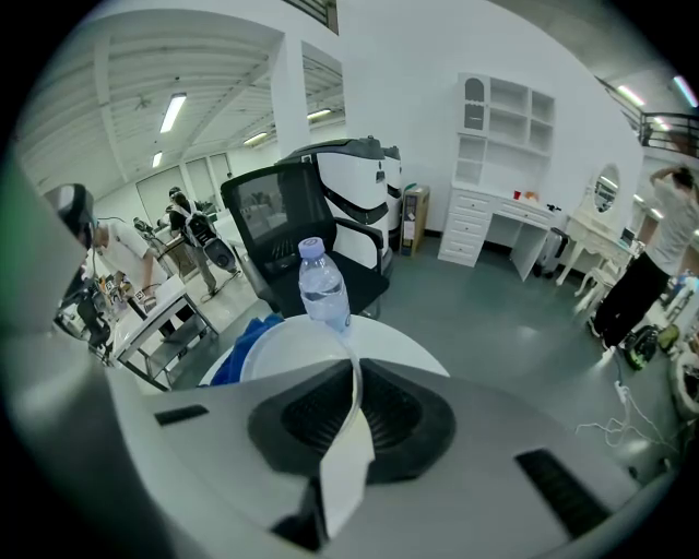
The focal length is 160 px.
Depth-wise, which is further back, the surface at (x=445, y=182) or the black office chair at pixel (x=296, y=219)?
Ranking the surface at (x=445, y=182) and the black office chair at pixel (x=296, y=219) by depth, the farther comes out as the surface at (x=445, y=182).
From the camera's point of view, which is nearer: the surface at (x=436, y=168) or the surface at (x=465, y=174)?
Of the surface at (x=436, y=168) and the surface at (x=465, y=174), the lower depth value goes to the surface at (x=465, y=174).
From the camera, how far is the surface at (x=341, y=284)?
The distance from the camera to the surface at (x=341, y=284) is 0.23m.
What's the z-distance of the surface at (x=392, y=165) from the camera?
The distance from the camera to the surface at (x=392, y=165) is 1.30m.
The surface at (x=415, y=263): more than 4m from the lens or not?
nope
What's the camera depth reading for the surface at (x=218, y=226)?
Seen from the camera, the surface at (x=218, y=226) lies at a depth of 2.40m.
What is the direct line distance between the black office chair at pixel (x=296, y=219) and the surface at (x=392, y=165)?
The Euclidean distance from the black office chair at pixel (x=296, y=219) to the surface at (x=392, y=165) measures 1.10m.
Give an estimate of the distance between the surface at (x=415, y=263) and the surface at (x=341, y=284).
The actual distance between the surface at (x=415, y=263) and the surface at (x=341, y=284) is close to 1.50m.
